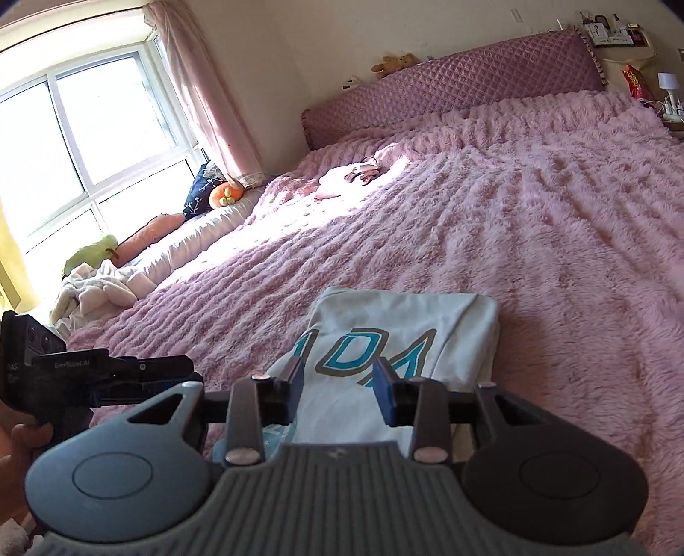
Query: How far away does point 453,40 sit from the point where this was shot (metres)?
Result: 1.57 m
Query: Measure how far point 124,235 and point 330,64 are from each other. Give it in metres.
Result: 1.99 m
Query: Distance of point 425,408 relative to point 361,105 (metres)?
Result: 2.27 m
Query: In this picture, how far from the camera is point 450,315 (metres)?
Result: 0.31 m
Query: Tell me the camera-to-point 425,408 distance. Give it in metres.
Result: 0.08 m
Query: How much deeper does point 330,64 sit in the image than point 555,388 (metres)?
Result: 1.88 m
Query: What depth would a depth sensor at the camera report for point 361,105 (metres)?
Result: 1.95 m
